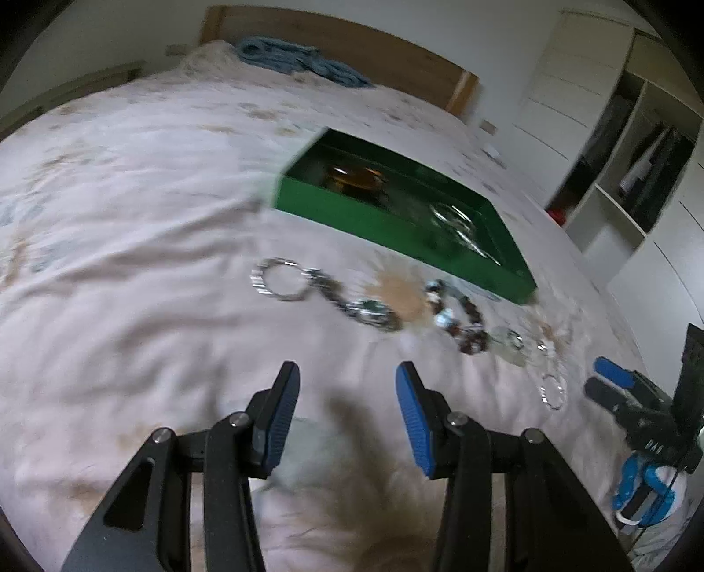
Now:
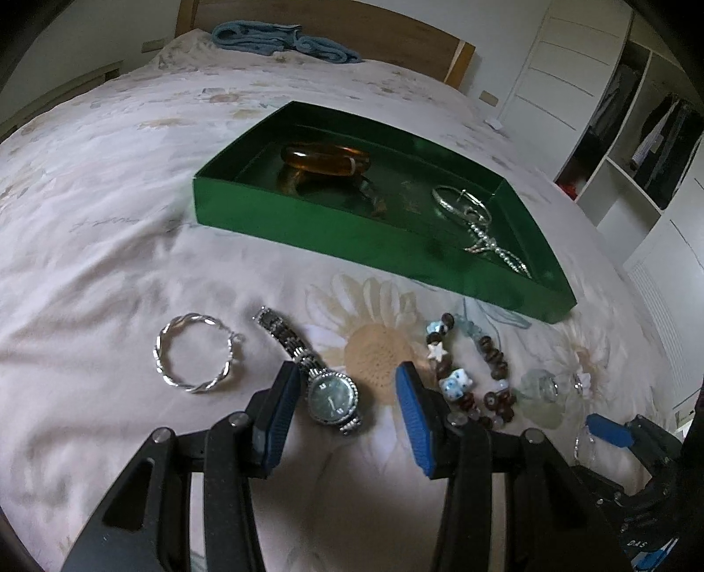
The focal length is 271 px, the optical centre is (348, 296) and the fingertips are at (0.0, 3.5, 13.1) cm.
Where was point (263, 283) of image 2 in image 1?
[325, 247]
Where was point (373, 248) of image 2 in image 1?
[391, 237]
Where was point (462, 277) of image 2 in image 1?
[449, 263]
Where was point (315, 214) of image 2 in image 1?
[359, 210]
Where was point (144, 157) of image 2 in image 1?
[213, 154]
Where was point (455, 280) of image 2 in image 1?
[443, 264]
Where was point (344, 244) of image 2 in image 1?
[374, 232]
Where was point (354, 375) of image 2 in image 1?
[385, 301]
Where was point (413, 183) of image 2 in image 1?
[416, 199]
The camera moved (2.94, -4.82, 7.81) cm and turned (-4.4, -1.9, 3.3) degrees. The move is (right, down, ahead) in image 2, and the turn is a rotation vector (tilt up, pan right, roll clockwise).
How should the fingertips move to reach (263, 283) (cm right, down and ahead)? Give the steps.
In image 1: (325, 247)
Lens distortion: small
Without the rotation = (325, 247) rotated by (4.4, 1.9, -3.3) degrees = (330, 226)
Disparity in x = 330 − 263 = 67 px
Pixels from centre = 330 − 348 = -18 px
Depth = (focal length × move right − pixels from centre × move ahead) / disparity = (271 × 2.94 − (-18) × 7.81) / 67 = (796.74 − (-140.58)) / 67 = 937.32 / 67 = 14.0 cm
Right of the camera ≈ -4.6 cm
Down from the camera ≈ -0.7 cm
Offset = (right, down, depth) − fingertips = (-4.6, -0.7, 14.0) − (0.0, 3.5, 13.1) = (-4.6, -4.2, 0.9) cm
Would closing now pinch that exact spot? no
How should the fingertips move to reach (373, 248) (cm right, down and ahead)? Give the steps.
In image 1: (391, 237)
Lens distortion: too large to triangulate
Depth by eye ≈ 15.4 cm
Right of the camera = (x − centre x) × depth / focal length = (373 − 348) × 15.4 / 271 = 1.4 cm
Down from the camera = (y − centre y) × depth / focal length = (248 − 296) × 15.4 / 271 = -2.7 cm
Offset = (right, down, depth) − fingertips = (1.4, -2.7, 15.4) − (0.0, 3.5, 13.1) = (1.4, -6.2, 2.3) cm
Would closing now pinch that exact spot? no
